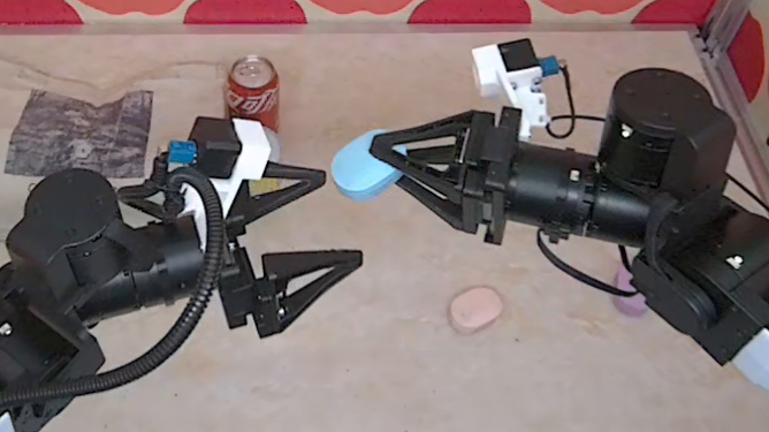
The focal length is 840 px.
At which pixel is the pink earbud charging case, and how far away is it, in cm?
(471, 310), 92.8 cm
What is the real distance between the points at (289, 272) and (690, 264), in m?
0.244
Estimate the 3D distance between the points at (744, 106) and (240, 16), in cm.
74.0
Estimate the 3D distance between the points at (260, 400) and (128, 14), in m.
0.629
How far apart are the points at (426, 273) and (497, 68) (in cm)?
41.6
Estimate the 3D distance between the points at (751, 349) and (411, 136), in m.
0.248
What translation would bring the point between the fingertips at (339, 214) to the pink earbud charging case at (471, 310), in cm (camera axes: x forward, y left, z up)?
30.3, -17.1, -14.3
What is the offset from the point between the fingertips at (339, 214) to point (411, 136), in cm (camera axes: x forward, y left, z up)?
-0.9, -5.2, 5.8
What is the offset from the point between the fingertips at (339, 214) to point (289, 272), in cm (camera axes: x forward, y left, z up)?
-6.8, 3.8, -2.9
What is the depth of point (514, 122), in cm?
57.1
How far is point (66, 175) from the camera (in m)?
0.534
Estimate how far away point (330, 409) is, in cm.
88.5
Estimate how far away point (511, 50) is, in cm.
64.4
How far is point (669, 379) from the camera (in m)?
0.899
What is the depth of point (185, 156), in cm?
53.6
